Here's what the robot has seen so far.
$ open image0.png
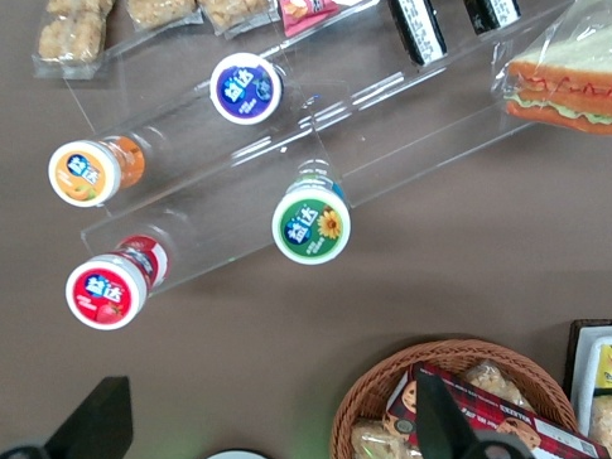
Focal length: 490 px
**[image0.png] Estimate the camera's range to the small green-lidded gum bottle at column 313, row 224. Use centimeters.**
33.9 cm

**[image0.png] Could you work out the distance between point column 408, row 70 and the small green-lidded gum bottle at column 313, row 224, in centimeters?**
27.5 cm

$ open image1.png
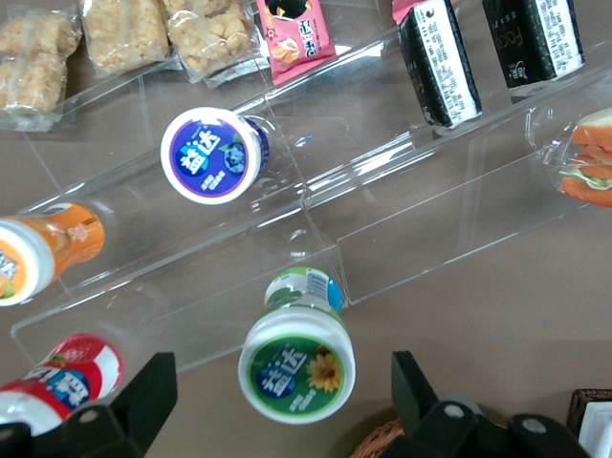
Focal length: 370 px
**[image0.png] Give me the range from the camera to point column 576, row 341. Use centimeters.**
58.6 cm

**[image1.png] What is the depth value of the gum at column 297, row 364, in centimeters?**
16.8 cm

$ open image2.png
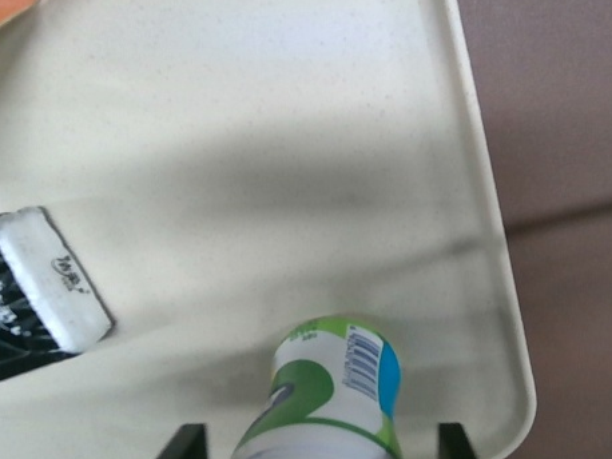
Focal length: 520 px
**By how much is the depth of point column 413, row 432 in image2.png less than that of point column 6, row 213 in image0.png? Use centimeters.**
38.1 cm

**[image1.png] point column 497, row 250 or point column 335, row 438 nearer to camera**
point column 497, row 250

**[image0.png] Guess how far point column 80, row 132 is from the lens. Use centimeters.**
56.1 cm

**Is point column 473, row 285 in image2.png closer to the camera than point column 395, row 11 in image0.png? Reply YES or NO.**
YES

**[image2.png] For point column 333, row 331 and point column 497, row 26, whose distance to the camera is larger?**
point column 333, row 331

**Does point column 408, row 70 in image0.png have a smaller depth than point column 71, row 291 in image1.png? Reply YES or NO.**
NO

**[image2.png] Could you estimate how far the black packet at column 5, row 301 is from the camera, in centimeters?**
18.6 cm

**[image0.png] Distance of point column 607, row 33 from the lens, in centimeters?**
31.8 cm

